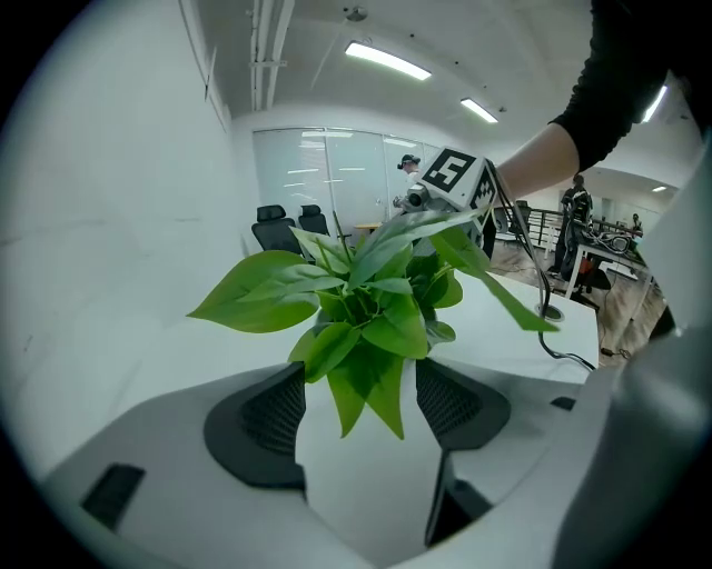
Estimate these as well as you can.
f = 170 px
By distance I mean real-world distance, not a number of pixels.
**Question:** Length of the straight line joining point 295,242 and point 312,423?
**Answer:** 203.3 cm

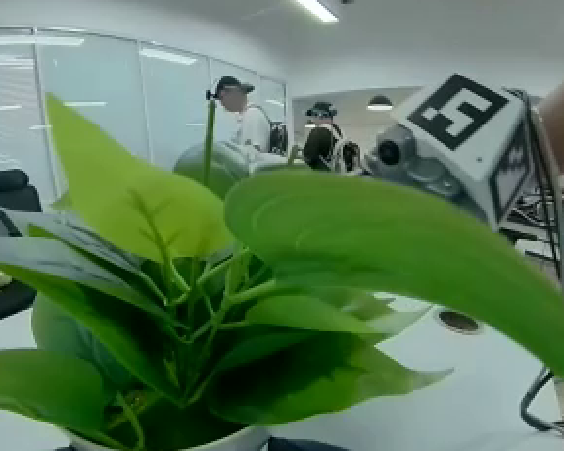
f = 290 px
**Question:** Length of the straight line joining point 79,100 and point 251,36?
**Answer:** 293.5 cm

